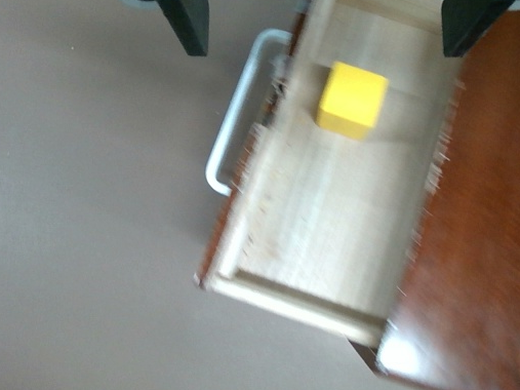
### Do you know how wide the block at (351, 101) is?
around 5 cm

